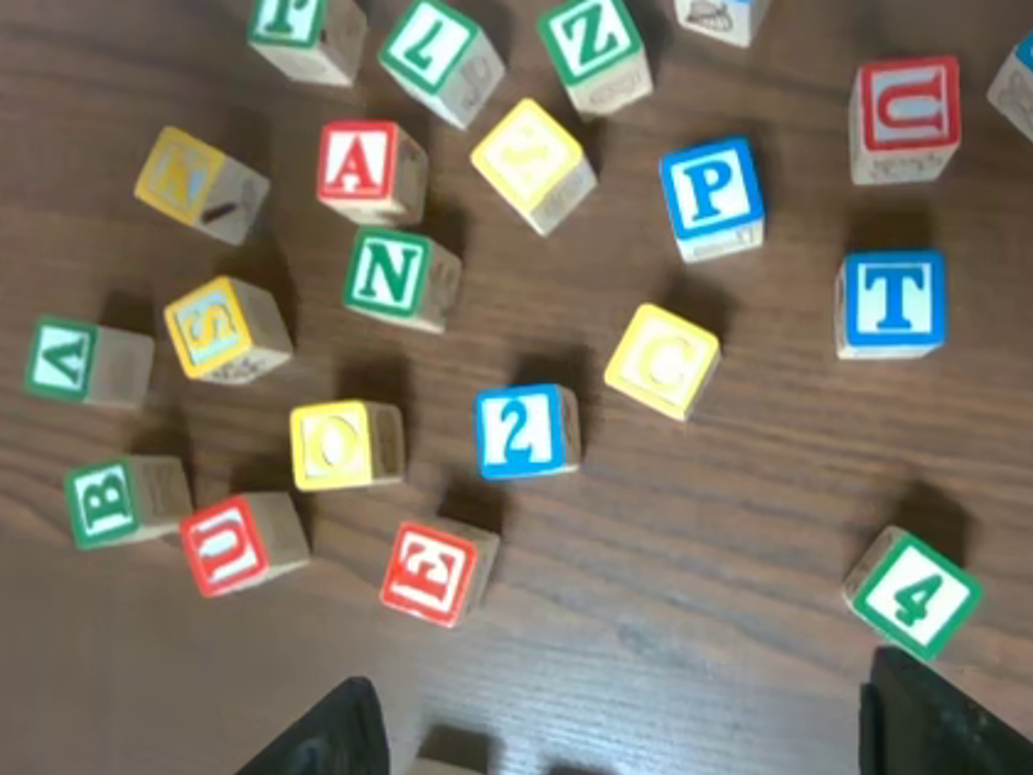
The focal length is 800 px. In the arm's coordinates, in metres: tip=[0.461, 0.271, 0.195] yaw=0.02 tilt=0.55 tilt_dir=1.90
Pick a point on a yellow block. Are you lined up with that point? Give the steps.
Yellow block: at (667, 355)
Spot straight below the gripper: (705, 588)
Error right in the image ≈ -0.010 m
Error up in the image ≈ 0.078 m
Image right, in the arm's axes = (cos(yaw), sin(yaw)) = (cos(0.02), sin(0.02)) = (1.000, 0.020)
Image up, in the arm's axes = (-sin(yaw), cos(yaw)) = (-0.020, 1.000)
Move = error right * image right + error up * image up = -0.010 * (1.000, 0.020) + 0.078 * (-0.020, 1.000) = (-0.012, 0.078) m
New position = tip + move = (0.461, 0.271) + (-0.012, 0.078) = (0.449, 0.349) m
Distance to move = sqrt((-0.012)^2 + 0.078^2) = 0.079 m
Lined up (within 0.02 m)? 0.079 >= 0.02, so no
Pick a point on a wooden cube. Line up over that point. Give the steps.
Wooden cube: at (197, 185)
Spot straight below the gripper: (705, 588)
Error right in the image ≈ -0.187 m
Error up in the image ≈ 0.149 m
Image right, in the arm's axes = (cos(yaw), sin(yaw)) = (cos(0.02), sin(0.02)) = (1.000, 0.020)
Image up, in the arm's axes = (-sin(yaw), cos(yaw)) = (-0.020, 1.000)
Move = error right * image right + error up * image up = -0.187 * (1.000, 0.020) + 0.149 * (-0.020, 1.000) = (-0.190, 0.145) m
New position = tip + move = (0.461, 0.271) + (-0.190, 0.145) = (0.271, 0.416) m
Distance to move = sqrt((-0.190)^2 + 0.145^2) = 0.239 m
Lined up to begin with (within 0.02 m)? 0.239 >= 0.02, so no
